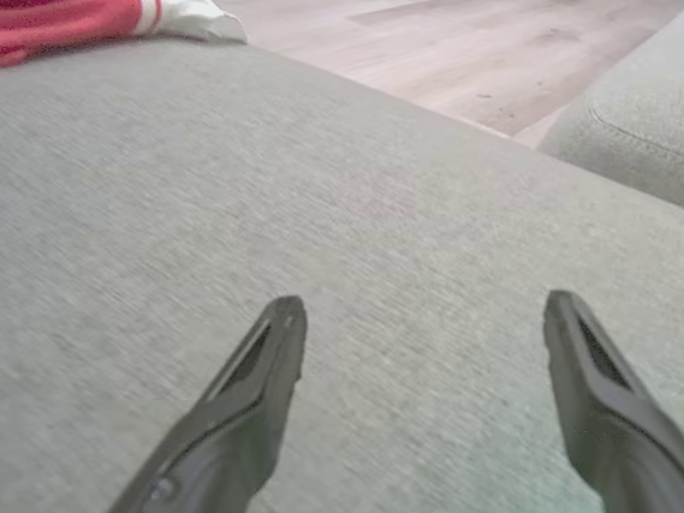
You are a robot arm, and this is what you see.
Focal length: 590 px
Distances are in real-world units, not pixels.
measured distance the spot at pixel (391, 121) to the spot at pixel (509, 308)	139 millimetres
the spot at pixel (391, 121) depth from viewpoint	277 millimetres
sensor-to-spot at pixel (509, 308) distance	165 millimetres
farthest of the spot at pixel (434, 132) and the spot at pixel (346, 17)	the spot at pixel (346, 17)
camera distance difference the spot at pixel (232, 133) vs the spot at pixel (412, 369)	105 millimetres
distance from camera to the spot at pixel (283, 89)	298 millimetres
